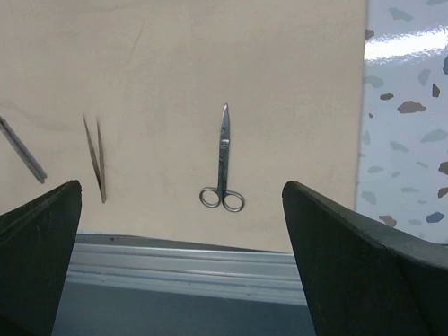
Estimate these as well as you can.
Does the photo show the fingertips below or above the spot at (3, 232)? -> above
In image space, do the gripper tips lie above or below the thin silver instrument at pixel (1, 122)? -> below
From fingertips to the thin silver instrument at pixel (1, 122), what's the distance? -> 40.6 cm
